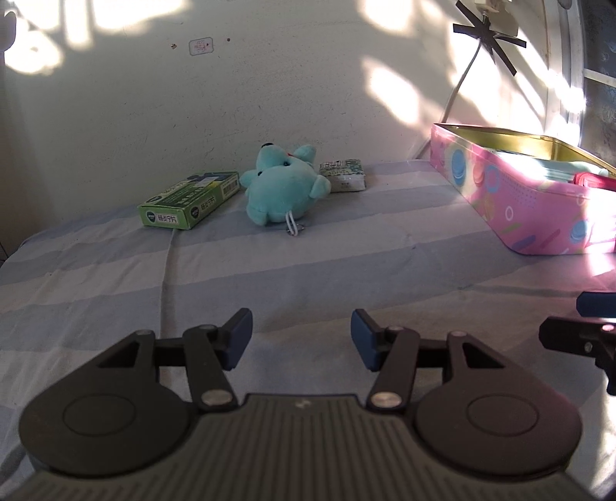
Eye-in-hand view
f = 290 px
Checking the pink rectangular macaron-biscuit tin at <539, 200> against the teal plush toy at <285, 189>, the farther from the camera turns out to be the teal plush toy.
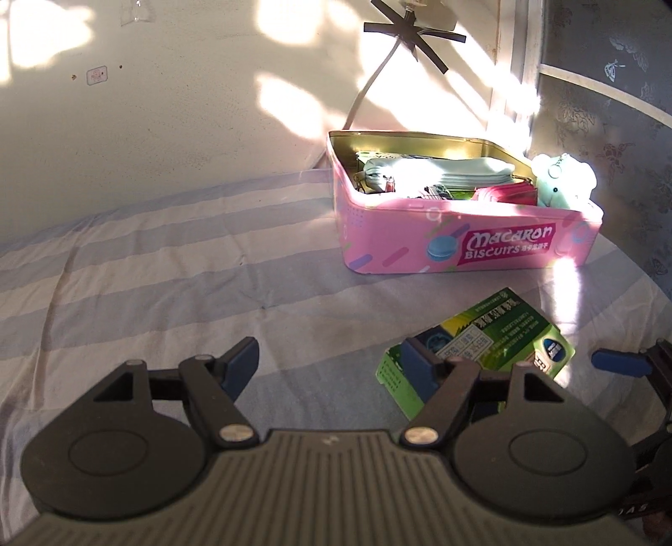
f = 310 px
Checking the surface at <202, 106> against the striped bedsheet at <146, 274>, the farther from the camera turns out to be the surface at <202, 106>.
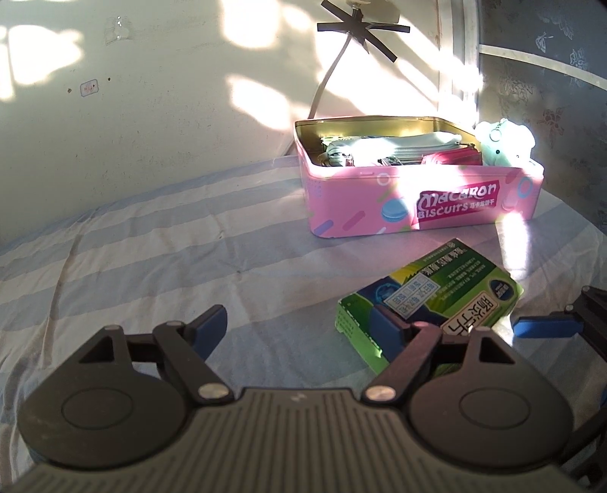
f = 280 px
Checking the surface at <291, 101> against the pale pouch at <379, 150>, the farther from the camera turns out to be the surface at <291, 101>.
